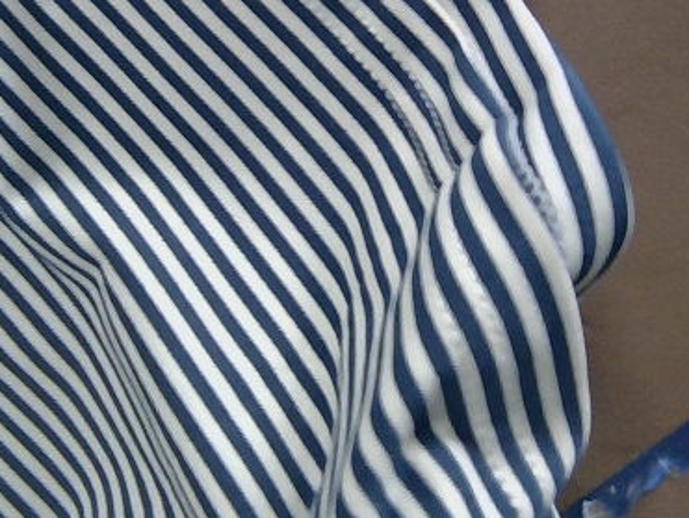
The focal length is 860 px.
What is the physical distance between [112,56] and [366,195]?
7.1 centimetres

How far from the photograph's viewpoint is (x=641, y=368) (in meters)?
0.21

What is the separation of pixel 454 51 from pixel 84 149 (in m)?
0.09

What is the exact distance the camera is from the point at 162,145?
0.20 metres

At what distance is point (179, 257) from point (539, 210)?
81 millimetres

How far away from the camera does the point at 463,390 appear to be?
0.523 ft

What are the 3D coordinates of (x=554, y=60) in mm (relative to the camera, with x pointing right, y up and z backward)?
(42, 40, -174)

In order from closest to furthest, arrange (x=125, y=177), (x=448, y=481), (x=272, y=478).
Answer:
(x=448, y=481), (x=272, y=478), (x=125, y=177)

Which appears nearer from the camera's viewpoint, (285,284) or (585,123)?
(585,123)

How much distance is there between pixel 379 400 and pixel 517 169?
5.0 cm

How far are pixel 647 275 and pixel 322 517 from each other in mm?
100

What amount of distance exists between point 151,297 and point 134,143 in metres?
0.04

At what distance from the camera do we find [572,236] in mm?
165

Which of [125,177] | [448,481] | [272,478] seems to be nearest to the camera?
[448,481]

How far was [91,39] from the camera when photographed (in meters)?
0.20

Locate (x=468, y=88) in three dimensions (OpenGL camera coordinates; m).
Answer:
(0.026, 0.035, -0.178)

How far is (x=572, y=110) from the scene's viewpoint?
0.17 m

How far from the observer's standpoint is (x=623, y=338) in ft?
0.70

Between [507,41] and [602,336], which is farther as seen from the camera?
[602,336]

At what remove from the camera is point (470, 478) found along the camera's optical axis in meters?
0.16

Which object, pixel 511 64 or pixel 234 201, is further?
pixel 234 201

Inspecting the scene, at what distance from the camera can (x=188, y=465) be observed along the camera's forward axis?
0.19m

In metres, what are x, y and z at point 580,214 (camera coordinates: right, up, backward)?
(0.044, 0.009, -0.165)
